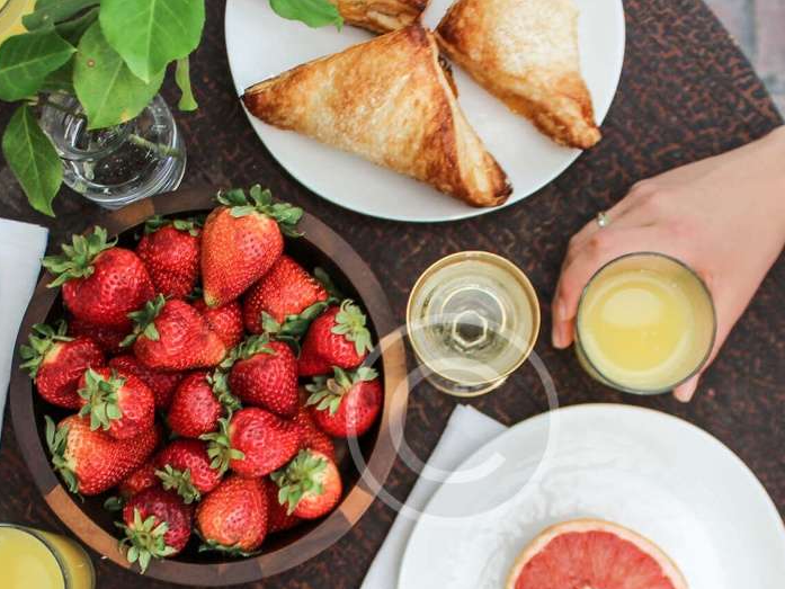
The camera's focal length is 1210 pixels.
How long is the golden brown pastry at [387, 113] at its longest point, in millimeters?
around 146 millimeters
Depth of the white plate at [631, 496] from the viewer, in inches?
around 27.4 inches
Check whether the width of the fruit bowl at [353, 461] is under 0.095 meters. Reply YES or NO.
NO
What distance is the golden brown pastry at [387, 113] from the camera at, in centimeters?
around 66.4 centimeters
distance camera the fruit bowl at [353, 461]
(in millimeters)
around 648 millimeters
